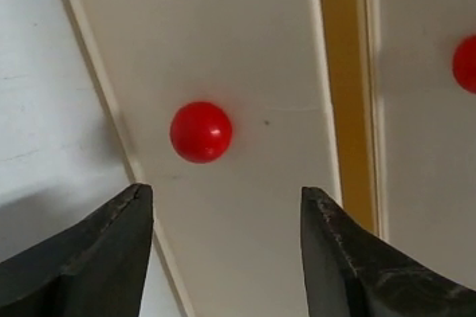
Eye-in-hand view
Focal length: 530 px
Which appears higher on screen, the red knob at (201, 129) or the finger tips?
The red knob at (201, 129).

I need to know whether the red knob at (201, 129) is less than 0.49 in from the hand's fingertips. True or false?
False.

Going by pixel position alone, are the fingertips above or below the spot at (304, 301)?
Above.

